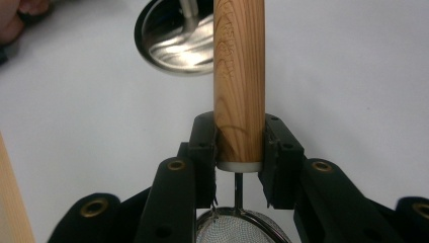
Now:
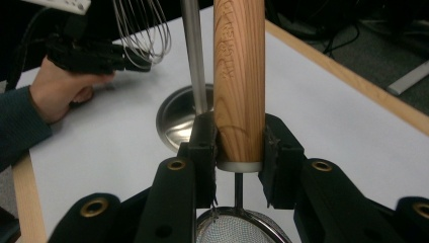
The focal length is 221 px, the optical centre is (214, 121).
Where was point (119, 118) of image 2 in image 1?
[89, 35]
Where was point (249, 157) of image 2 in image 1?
moved
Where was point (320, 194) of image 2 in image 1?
on the gripper
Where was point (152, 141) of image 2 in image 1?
[131, 60]
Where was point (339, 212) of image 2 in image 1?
on the gripper
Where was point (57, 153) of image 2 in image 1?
[16, 81]
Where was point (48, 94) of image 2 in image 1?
out of view
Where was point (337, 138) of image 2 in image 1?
[374, 44]
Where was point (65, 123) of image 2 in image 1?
[22, 44]
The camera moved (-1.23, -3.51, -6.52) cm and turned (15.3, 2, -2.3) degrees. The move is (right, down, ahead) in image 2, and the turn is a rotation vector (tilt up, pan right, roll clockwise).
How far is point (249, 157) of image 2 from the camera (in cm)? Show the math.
In image 1: it moved, so can't triangulate
Depth by eye ≈ 9.0 cm
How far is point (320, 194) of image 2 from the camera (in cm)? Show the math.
In image 1: it moves with the camera, so can't triangulate
Depth by eye ≈ 6.0 cm
